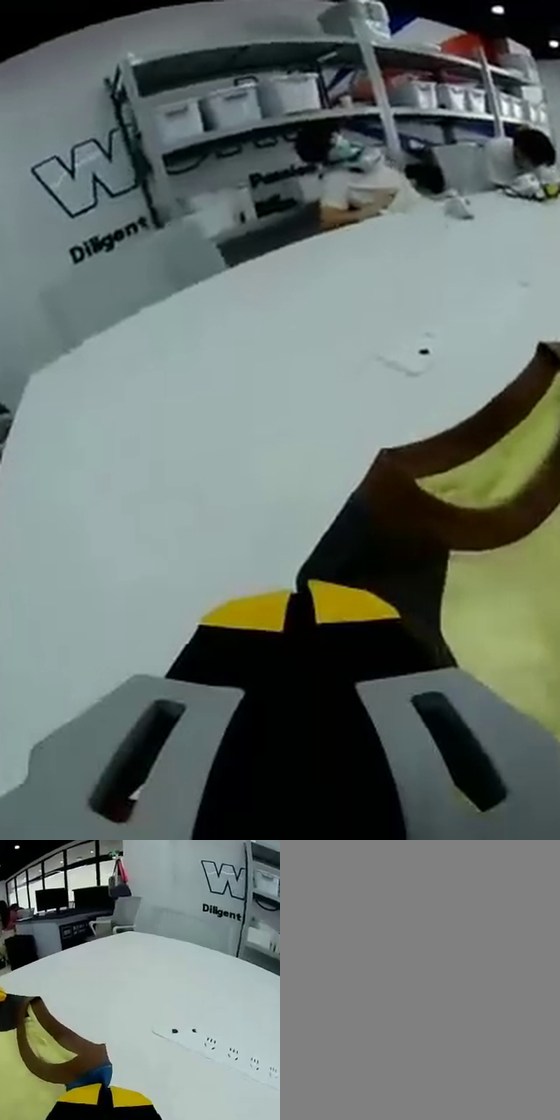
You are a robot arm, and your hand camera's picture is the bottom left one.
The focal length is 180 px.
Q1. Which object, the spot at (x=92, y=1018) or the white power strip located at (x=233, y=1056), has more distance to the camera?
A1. The spot at (x=92, y=1018).

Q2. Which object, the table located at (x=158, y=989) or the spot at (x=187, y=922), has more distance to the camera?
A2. The spot at (x=187, y=922).

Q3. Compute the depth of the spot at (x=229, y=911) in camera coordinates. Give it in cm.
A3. 198.1 centimetres or so.

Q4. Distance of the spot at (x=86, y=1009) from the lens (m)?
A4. About 0.288 metres from the camera.

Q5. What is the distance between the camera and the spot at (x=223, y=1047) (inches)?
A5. The spot at (x=223, y=1047) sits about 9.2 inches away.

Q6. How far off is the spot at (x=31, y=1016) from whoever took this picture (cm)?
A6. Somewhere near 17.3 centimetres.

